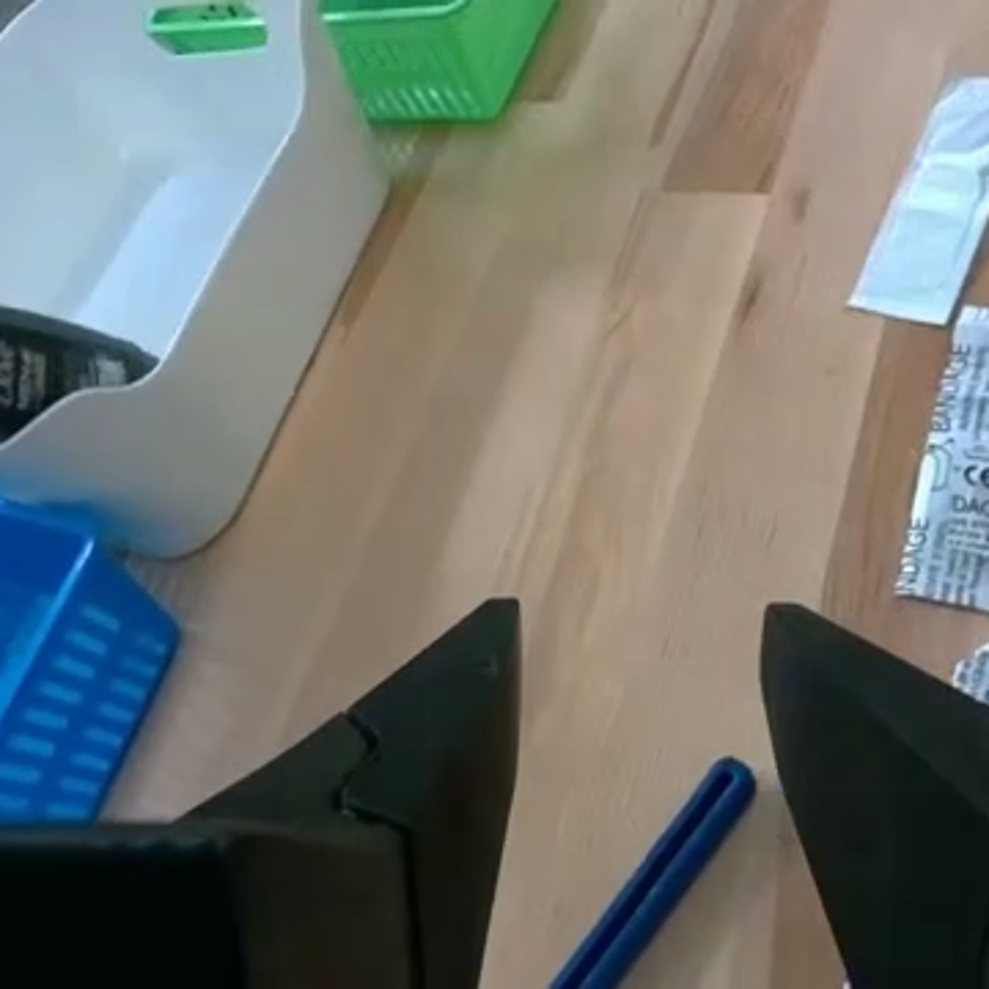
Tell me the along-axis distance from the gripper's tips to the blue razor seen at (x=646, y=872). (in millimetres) 64 millimetres.
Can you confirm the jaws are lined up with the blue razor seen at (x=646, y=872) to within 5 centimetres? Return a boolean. False
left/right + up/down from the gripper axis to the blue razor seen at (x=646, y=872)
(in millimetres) 9 millimetres right, 92 millimetres down.
